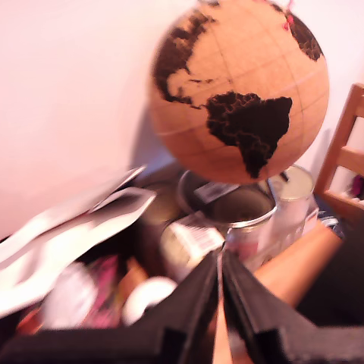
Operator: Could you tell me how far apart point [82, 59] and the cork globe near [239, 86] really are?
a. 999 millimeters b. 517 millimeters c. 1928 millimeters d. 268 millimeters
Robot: d
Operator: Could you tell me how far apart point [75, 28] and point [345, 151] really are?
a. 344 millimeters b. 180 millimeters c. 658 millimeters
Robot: c
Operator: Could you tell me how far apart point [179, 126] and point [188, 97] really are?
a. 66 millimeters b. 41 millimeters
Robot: b
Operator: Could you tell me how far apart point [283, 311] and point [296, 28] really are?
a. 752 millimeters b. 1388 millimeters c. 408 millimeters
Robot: c
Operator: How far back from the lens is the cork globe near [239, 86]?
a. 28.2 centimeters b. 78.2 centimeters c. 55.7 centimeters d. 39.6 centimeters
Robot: d
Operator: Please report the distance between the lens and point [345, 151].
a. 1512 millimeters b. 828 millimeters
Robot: b
